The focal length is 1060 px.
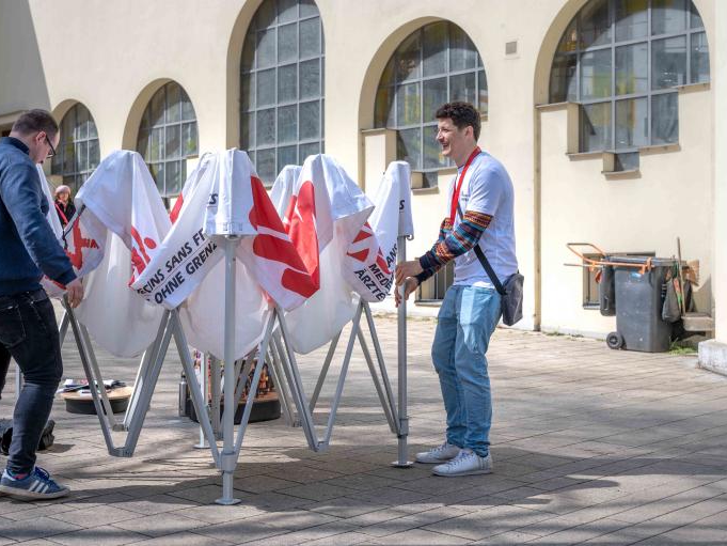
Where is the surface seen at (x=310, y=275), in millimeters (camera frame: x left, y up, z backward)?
(290, -12, -5759)

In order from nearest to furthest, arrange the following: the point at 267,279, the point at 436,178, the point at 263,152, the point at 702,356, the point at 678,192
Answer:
the point at 267,279, the point at 702,356, the point at 678,192, the point at 436,178, the point at 263,152

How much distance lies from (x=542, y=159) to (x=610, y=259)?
8.49 feet

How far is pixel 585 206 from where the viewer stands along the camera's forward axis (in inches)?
587

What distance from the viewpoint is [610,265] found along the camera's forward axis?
13.4 metres

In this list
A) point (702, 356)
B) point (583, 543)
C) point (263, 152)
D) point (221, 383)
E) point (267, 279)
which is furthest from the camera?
point (263, 152)

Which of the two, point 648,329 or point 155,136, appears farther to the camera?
point 155,136

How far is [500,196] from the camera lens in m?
5.92

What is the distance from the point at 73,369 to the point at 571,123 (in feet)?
26.2

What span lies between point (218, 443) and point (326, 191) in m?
1.82

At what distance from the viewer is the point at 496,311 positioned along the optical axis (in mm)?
5953

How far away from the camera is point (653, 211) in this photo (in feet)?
46.2

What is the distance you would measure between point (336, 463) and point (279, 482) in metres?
0.61

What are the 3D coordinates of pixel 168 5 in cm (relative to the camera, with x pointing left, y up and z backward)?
(410, 561, -2226)

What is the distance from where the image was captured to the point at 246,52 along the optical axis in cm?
2112

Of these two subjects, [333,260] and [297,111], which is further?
[297,111]

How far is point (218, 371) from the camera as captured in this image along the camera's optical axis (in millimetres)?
6523

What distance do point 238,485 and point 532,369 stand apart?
239 inches

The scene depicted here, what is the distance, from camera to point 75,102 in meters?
25.4

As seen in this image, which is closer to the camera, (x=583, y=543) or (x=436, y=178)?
(x=583, y=543)

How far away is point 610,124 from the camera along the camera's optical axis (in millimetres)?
14948

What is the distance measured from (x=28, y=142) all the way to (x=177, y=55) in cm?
1721

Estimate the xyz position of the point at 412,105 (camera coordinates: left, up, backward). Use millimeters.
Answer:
(-827, 2822, -17884)
